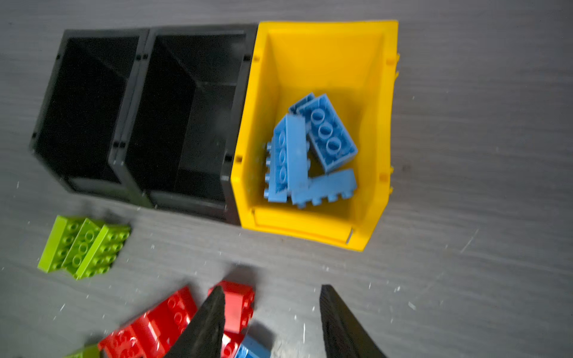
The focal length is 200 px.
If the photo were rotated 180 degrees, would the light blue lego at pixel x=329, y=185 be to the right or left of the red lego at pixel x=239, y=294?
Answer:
Left.
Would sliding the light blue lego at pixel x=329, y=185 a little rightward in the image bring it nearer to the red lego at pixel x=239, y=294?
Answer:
No.
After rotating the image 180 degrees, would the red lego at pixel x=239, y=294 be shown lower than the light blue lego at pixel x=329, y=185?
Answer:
No.
